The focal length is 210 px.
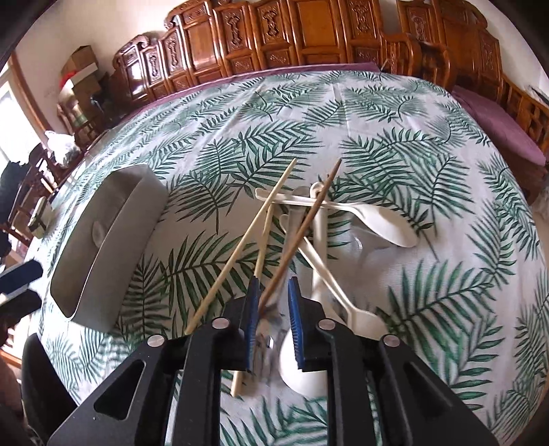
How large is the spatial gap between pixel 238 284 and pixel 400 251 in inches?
5.47

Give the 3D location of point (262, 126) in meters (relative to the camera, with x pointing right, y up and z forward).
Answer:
(-0.017, 0.167, 0.305)

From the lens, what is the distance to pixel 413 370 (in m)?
0.050

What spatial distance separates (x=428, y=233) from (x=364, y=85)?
380 millimetres

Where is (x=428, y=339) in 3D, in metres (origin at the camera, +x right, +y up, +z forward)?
(0.115, -0.080, 0.110)

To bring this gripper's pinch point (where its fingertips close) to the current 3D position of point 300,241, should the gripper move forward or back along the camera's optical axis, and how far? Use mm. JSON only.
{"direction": "forward", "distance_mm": 37}

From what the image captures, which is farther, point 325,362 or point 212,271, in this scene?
point 212,271

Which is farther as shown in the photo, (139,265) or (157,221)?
(157,221)

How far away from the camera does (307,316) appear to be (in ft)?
0.287

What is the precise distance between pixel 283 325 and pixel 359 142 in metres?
0.230

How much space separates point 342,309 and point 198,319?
0.113 m

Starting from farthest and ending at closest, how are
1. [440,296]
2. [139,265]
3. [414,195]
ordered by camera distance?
[139,265] > [414,195] > [440,296]

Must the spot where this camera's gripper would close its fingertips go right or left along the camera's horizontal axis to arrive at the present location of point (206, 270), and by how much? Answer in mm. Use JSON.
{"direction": "left", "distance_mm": 62}

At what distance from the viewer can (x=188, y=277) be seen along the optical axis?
0.183 meters

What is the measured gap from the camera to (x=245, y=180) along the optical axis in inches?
9.36

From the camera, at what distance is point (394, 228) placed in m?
0.145

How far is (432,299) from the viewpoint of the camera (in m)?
0.125

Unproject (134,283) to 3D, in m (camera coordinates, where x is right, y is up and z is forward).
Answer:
(-0.153, -0.058, 0.192)

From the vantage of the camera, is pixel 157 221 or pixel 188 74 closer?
pixel 157 221

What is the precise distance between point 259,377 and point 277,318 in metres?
0.048

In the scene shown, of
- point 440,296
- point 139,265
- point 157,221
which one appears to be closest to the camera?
point 440,296

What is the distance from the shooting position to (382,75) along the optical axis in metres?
0.368

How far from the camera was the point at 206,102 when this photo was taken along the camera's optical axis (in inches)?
17.95

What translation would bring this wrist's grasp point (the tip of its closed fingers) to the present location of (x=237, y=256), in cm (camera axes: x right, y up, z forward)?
(-3.2, 1.4, 5.5)

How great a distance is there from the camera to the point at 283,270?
156 millimetres

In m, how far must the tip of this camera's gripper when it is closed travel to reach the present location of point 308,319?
0.046

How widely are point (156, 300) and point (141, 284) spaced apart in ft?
0.103
